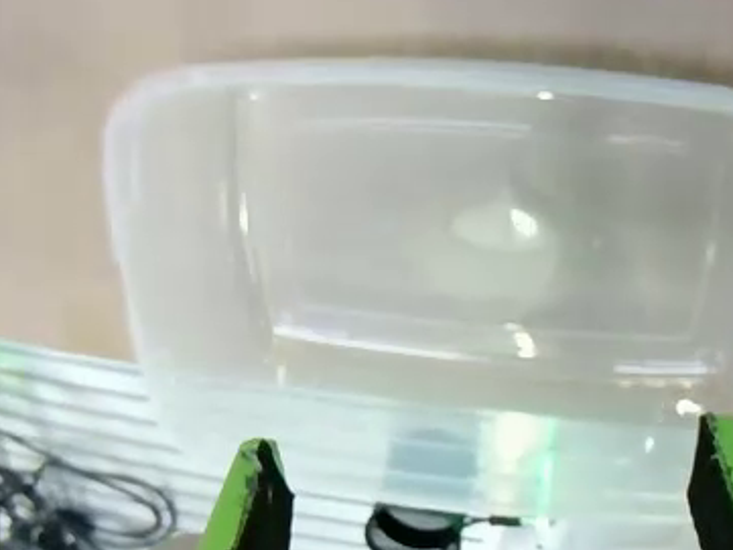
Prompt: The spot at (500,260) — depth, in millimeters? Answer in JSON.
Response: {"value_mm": 396}

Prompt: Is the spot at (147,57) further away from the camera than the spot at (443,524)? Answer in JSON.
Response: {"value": false}

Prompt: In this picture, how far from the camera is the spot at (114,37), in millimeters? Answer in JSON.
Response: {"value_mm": 396}

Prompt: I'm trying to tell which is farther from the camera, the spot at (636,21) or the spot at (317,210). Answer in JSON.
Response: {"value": "spot at (317,210)"}

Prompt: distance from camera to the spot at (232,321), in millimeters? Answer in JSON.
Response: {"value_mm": 452}

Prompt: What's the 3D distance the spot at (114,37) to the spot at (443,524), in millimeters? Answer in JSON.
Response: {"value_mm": 433}

